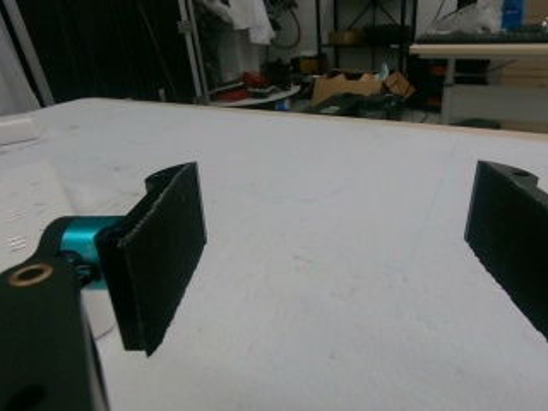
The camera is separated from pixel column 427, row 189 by 28.5 cm.
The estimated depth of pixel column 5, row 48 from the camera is 157.7 cm.
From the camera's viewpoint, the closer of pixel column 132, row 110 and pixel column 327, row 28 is pixel column 132, row 110.
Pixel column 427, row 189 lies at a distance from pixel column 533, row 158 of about 12.0 cm.
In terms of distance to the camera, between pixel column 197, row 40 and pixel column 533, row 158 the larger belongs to pixel column 197, row 40.
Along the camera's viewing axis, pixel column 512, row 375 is 14.2 cm out.
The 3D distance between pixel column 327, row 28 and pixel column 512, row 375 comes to 345.7 cm.
